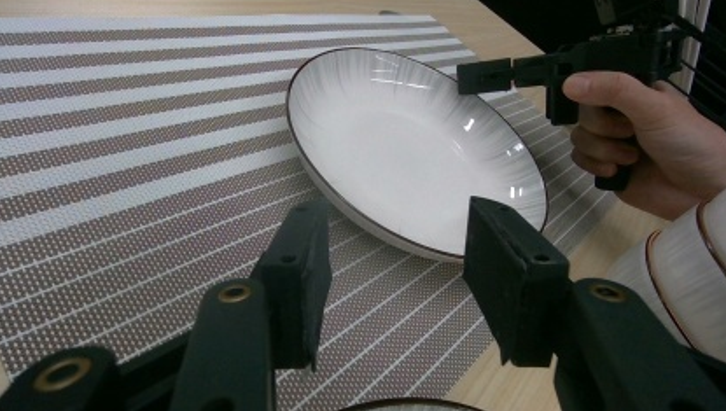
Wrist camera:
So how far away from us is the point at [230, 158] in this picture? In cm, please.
Approx. 21.4 centimetres.
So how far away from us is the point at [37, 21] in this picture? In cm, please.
Approx. 22.2 centimetres.
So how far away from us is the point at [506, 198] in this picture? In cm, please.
Approx. 26.5 centimetres.
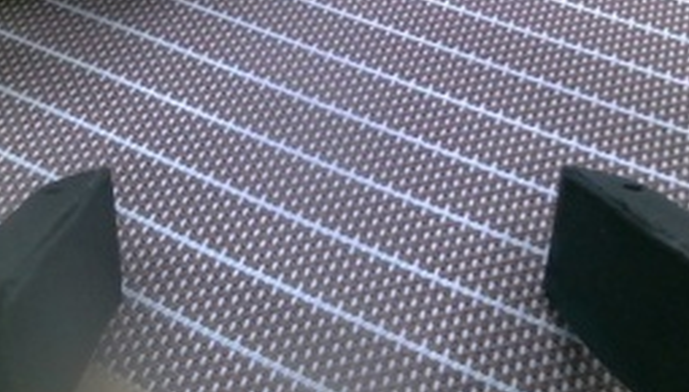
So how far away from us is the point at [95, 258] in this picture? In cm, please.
Approx. 7.5 centimetres.
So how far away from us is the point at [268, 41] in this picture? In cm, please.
Approx. 12.9 centimetres.
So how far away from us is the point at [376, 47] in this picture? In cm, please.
Approx. 13.0 centimetres.
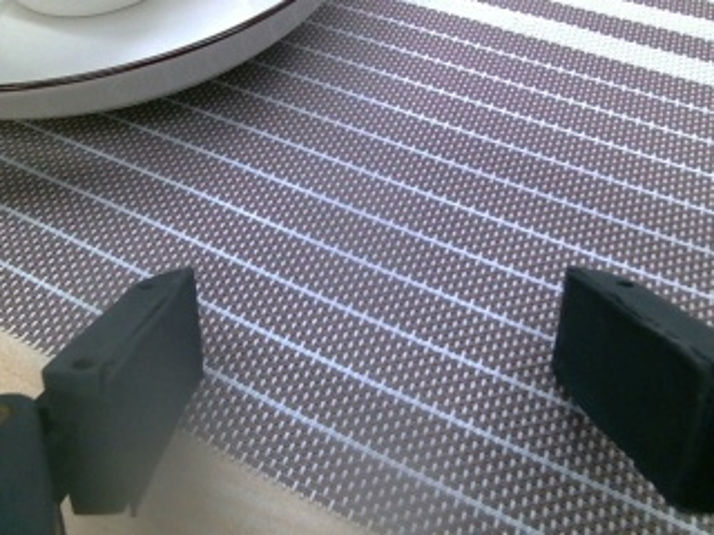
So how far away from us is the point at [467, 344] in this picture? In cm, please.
Approx. 10.7 centimetres.
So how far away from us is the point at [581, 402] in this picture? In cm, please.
Approx. 9.2 centimetres.
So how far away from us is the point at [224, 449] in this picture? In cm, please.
Approx. 9.5 centimetres.
